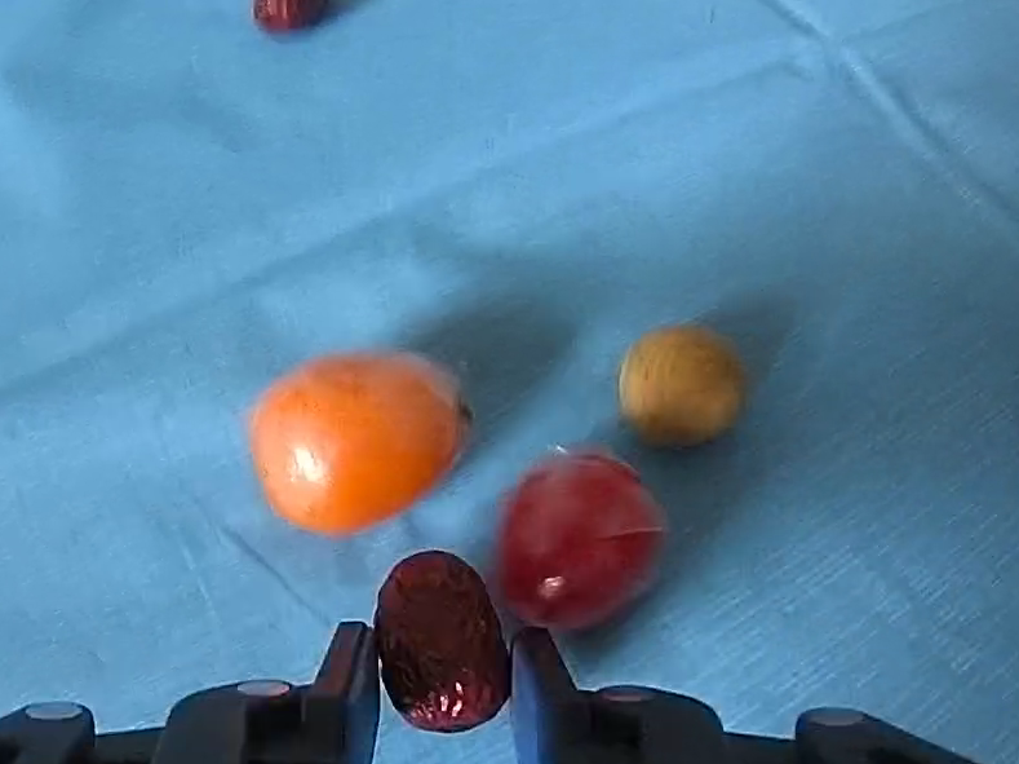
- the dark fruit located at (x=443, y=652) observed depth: 14 cm
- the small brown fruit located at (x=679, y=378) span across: 3 cm
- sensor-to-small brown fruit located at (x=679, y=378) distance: 19 cm
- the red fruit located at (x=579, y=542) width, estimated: 3 cm
